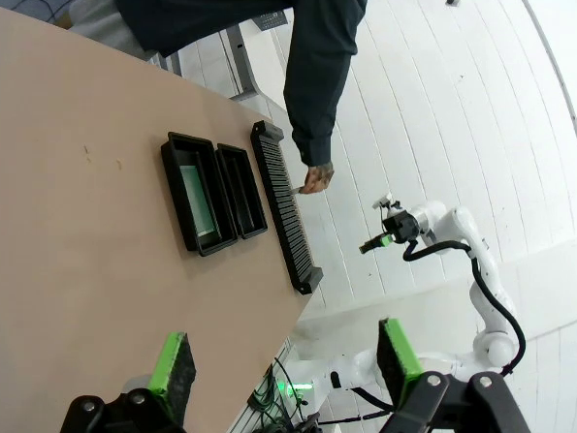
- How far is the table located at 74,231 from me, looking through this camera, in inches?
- 12.2 inches
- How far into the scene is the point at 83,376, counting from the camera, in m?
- 0.266 meters
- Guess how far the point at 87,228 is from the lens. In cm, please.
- 32.9 centimeters
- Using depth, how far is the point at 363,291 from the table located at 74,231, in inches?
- 75.4 inches
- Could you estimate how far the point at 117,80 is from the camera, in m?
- 0.428 meters
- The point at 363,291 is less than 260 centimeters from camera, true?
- Yes
